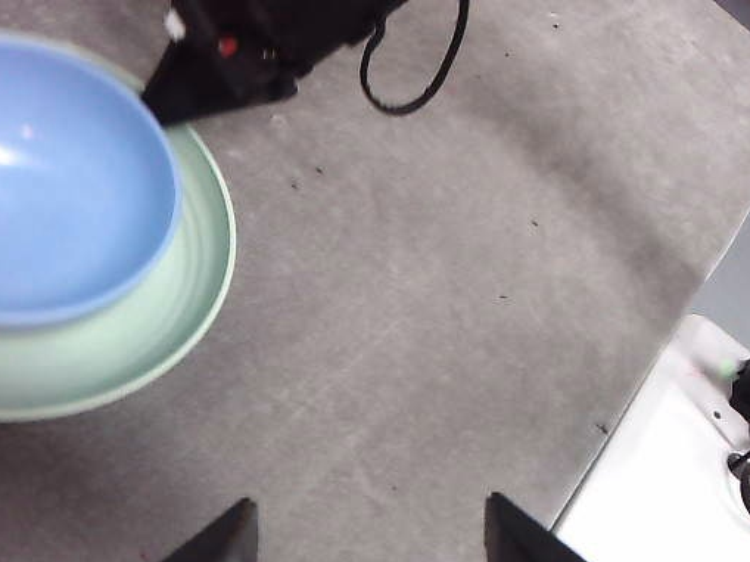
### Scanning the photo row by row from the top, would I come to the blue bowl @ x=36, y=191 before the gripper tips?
yes

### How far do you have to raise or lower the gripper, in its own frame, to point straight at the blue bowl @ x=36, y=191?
3.1 centimeters up

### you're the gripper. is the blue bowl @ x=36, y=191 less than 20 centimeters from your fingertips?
no

